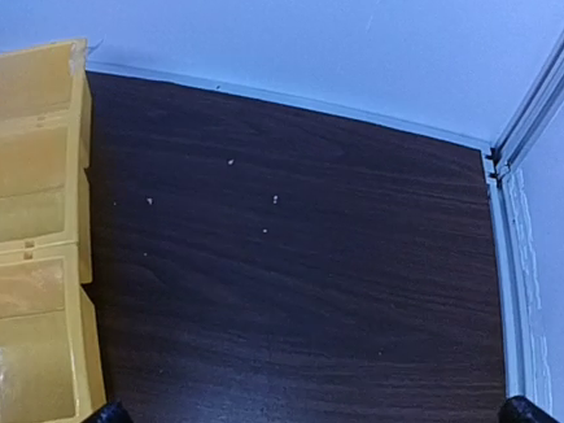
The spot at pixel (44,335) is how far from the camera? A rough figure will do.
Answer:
12 inches, roughly.
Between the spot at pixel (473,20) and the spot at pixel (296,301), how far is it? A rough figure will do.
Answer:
Close to 13 inches.
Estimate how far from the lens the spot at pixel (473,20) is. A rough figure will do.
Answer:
It's about 15 inches away.
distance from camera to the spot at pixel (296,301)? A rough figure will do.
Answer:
13 inches, roughly.
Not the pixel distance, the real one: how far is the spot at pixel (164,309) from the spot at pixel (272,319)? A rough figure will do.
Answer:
Straight line: 3 inches.
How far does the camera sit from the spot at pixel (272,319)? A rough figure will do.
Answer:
I'd say 13 inches.
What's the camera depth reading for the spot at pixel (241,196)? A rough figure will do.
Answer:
It's about 15 inches away.
